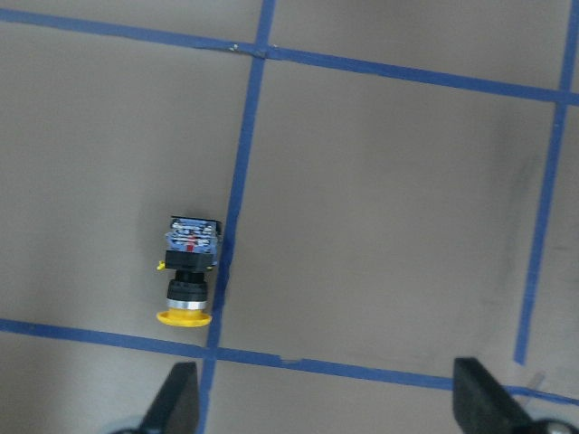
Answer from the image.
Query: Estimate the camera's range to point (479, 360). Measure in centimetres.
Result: 33.1 centimeters
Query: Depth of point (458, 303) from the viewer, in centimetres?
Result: 32.9 centimeters
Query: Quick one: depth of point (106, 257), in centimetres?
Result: 32.2 centimeters
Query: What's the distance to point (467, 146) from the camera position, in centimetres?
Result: 32.7 centimeters
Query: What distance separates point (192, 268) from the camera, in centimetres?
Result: 29.3 centimeters
